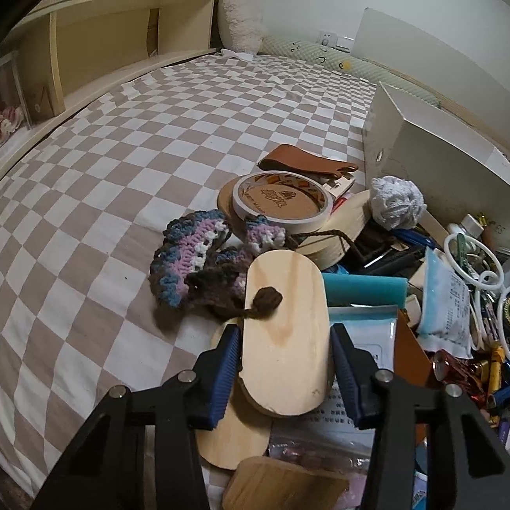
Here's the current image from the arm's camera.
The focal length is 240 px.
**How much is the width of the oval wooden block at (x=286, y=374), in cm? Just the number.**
4.0

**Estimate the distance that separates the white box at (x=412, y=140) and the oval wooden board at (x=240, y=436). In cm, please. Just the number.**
28.1

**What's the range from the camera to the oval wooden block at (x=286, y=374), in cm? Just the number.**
9.8

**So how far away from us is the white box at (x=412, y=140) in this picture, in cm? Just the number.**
19.5

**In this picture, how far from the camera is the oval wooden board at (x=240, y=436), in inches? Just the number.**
3.8

